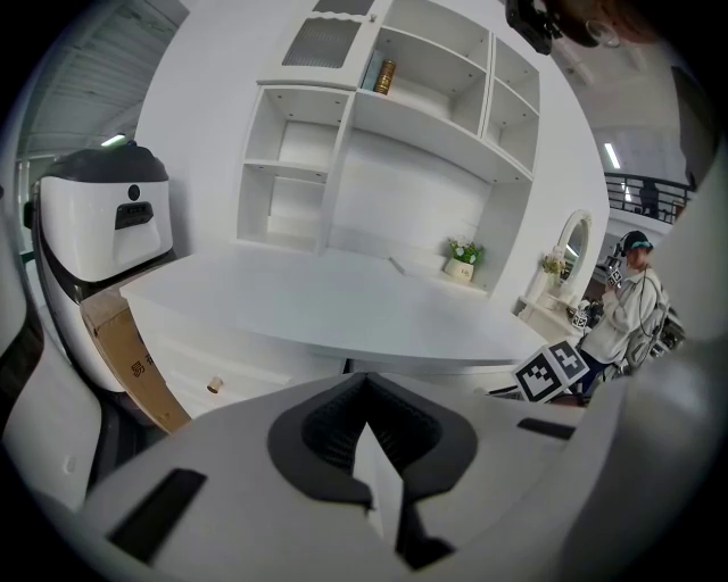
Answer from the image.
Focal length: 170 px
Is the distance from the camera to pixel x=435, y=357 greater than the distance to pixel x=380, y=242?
no
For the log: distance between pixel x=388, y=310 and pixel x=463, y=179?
I get 74.1 cm.
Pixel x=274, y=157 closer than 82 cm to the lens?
yes
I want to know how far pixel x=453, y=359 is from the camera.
Roughly 21.7 cm.
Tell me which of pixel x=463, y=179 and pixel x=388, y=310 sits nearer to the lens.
Pretty sure it's pixel x=388, y=310.
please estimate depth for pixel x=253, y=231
Pixel x=253, y=231 sits about 53.9 cm away.
